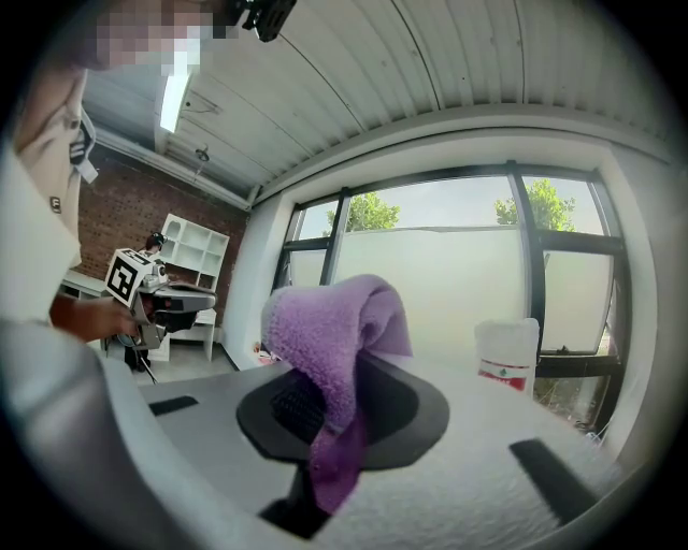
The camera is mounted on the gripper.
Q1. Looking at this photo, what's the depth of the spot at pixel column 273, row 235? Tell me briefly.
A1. 7.1 ft from the camera.

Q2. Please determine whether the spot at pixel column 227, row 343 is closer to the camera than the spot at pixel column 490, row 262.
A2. no

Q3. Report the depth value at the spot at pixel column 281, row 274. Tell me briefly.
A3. Approximately 7.3 ft.

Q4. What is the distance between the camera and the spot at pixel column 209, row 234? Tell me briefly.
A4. Close to 6.9 ft.

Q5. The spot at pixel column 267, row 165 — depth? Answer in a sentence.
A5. The camera is 6.5 ft from the spot at pixel column 267, row 165.

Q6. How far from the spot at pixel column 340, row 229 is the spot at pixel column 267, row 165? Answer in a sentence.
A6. That's roughly 5.1 ft.

